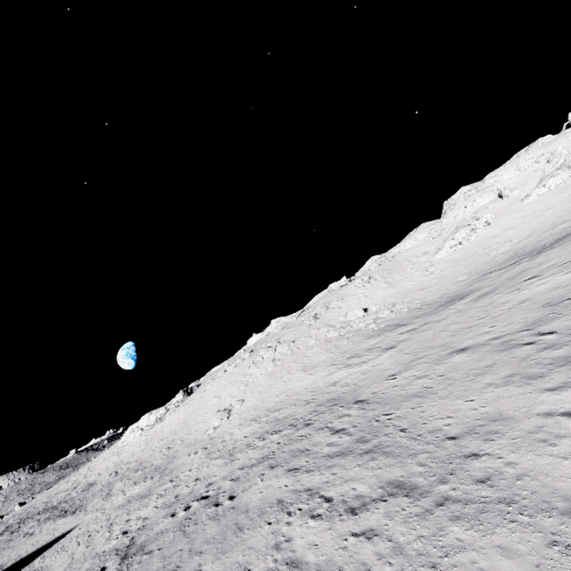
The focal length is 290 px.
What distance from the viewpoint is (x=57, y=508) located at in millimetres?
31172

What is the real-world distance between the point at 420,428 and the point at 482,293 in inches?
729

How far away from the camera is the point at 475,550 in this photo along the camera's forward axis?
6.58 metres

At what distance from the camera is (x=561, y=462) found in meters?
7.56

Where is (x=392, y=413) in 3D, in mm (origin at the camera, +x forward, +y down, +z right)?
(14102, 6324, 5266)

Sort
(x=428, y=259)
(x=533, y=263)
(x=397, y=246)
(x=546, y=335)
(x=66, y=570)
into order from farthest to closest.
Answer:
(x=397, y=246) > (x=428, y=259) > (x=533, y=263) > (x=66, y=570) > (x=546, y=335)

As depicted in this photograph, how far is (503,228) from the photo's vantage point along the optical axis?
42.1 metres

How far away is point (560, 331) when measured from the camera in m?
13.1

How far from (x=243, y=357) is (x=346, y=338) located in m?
21.7

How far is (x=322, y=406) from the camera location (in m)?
20.3

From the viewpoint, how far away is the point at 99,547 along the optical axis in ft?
60.5

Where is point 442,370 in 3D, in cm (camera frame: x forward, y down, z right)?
(1549, 462, 854)

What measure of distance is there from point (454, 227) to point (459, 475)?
181 feet

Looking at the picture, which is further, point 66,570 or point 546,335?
point 66,570

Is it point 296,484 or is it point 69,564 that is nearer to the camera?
point 296,484

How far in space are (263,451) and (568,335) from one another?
56.7 ft

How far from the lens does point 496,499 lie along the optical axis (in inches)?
295

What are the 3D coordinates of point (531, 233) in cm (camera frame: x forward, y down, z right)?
(3600, -658, 3099)

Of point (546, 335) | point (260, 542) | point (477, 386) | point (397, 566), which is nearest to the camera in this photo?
point (397, 566)

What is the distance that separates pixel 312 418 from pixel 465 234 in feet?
137

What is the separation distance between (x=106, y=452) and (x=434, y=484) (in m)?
62.0

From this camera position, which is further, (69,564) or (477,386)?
(69,564)

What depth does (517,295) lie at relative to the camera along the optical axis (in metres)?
19.6
